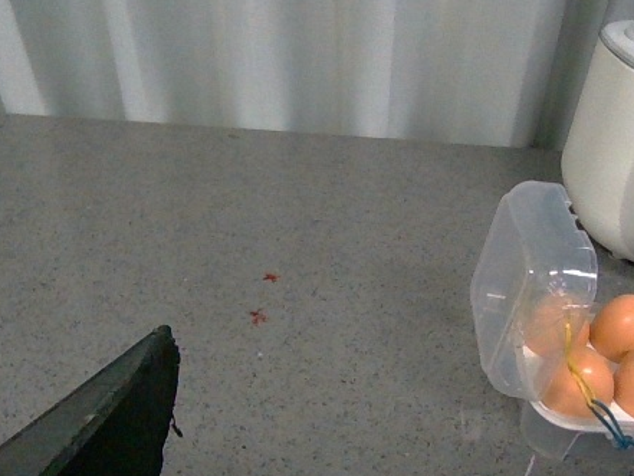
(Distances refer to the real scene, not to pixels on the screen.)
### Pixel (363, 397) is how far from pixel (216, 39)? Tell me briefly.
Straight line: 484 mm.

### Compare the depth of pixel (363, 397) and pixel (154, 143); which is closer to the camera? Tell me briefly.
pixel (363, 397)

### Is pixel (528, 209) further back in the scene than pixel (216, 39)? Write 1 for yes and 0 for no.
0

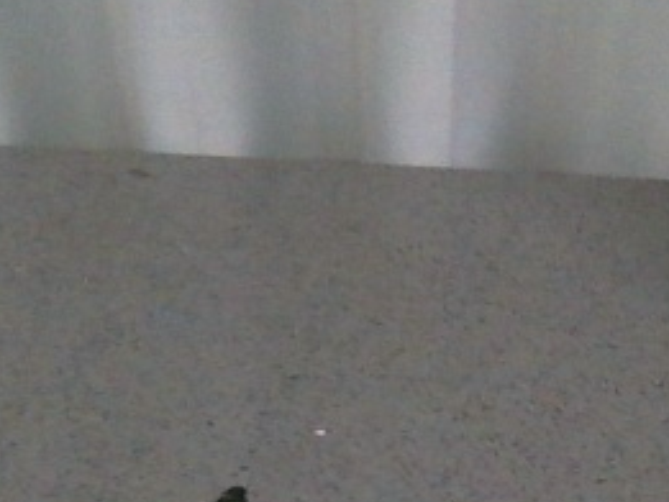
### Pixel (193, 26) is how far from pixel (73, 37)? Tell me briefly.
Straight line: 76 mm.

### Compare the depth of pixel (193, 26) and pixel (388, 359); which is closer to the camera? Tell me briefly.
pixel (388, 359)

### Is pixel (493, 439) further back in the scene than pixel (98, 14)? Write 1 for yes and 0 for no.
0

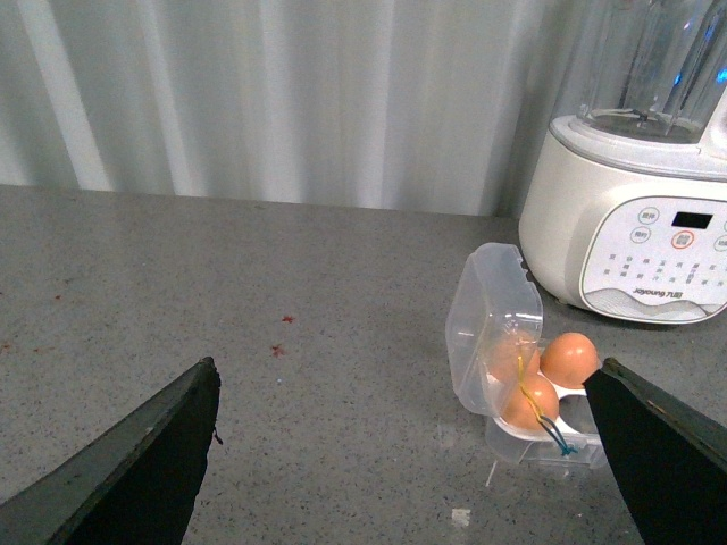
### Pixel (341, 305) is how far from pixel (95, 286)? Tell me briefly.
Straight line: 273 mm.

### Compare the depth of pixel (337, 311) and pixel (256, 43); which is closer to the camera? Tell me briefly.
pixel (337, 311)

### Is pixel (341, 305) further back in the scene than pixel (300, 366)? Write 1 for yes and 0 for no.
1

